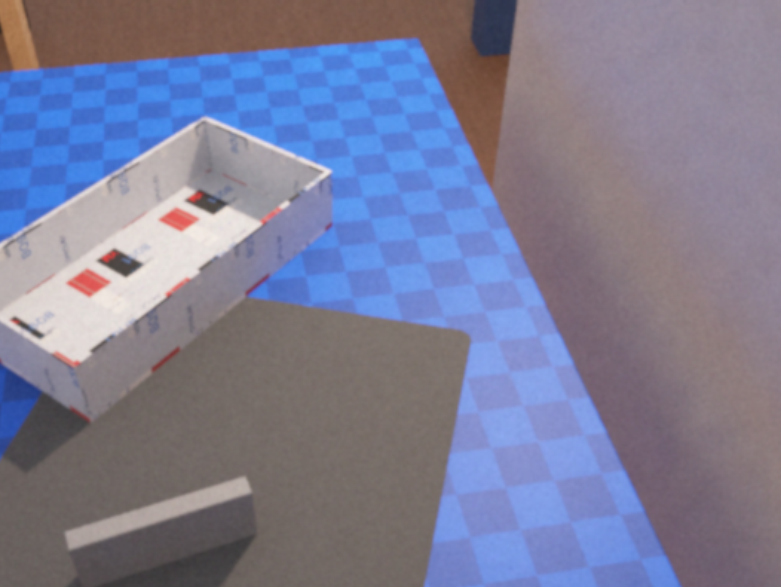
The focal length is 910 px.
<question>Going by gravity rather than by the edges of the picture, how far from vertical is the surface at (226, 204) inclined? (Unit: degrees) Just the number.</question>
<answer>90</answer>
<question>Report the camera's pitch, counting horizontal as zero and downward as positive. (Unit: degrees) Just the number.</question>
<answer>42</answer>
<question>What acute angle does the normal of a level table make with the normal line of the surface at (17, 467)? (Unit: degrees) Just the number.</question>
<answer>0</answer>
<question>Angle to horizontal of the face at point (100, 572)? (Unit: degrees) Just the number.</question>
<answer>90</answer>
